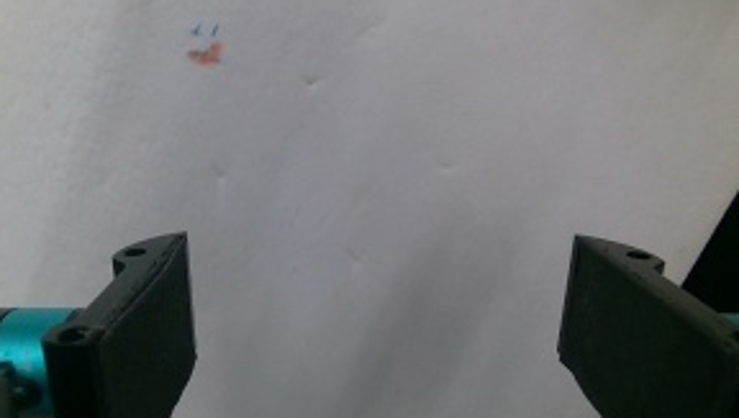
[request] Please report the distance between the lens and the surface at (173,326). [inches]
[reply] ~3.5 in.
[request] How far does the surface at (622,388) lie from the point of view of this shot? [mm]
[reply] ~88 mm.
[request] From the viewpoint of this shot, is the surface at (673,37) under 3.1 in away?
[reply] No.
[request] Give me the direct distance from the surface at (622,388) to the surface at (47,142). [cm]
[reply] ~15.6 cm.
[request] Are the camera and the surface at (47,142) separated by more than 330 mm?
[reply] No.
